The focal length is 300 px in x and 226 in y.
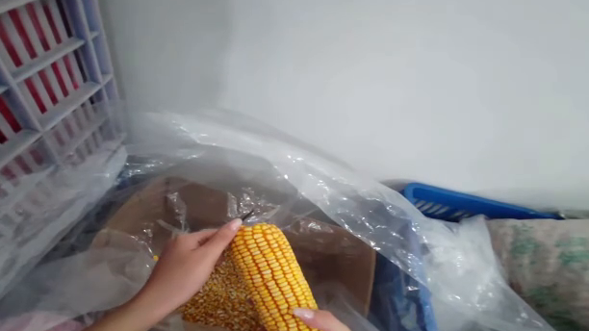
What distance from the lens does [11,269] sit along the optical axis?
0.662ft

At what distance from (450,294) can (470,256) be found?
0.100m

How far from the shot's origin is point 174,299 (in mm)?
216

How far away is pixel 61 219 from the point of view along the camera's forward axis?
0.814 ft

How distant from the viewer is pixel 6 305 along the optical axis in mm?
229

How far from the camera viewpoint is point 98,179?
0.289m

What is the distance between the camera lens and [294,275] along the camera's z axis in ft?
0.846

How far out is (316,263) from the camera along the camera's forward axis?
74.6 cm

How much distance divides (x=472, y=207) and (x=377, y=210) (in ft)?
1.195

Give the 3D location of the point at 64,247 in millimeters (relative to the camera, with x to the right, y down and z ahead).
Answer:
(-335, 159, 399)

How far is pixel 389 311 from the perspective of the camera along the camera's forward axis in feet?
1.340

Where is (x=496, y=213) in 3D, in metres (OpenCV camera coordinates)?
(0.402, 0.132, 0.624)

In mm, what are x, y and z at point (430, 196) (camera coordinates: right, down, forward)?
(266, 85, 614)

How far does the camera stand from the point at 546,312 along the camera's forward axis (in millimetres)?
437

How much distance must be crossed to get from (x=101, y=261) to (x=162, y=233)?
102mm
